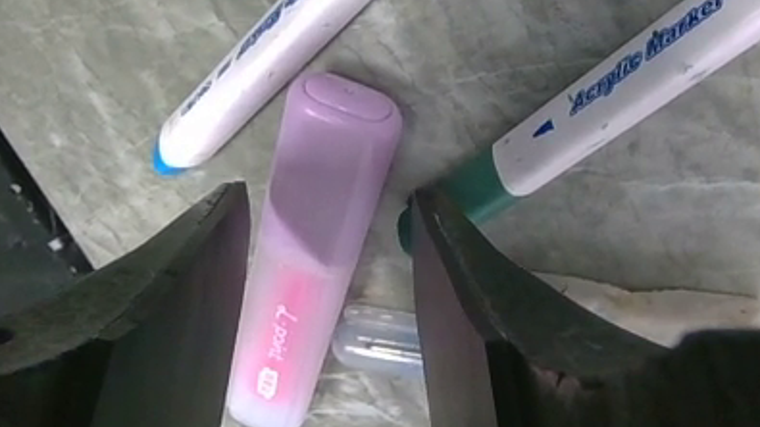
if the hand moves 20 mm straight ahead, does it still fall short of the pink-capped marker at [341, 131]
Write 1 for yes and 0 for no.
0
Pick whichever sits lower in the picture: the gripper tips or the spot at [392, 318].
the spot at [392, 318]
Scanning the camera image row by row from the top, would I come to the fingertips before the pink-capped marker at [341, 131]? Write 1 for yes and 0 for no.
0
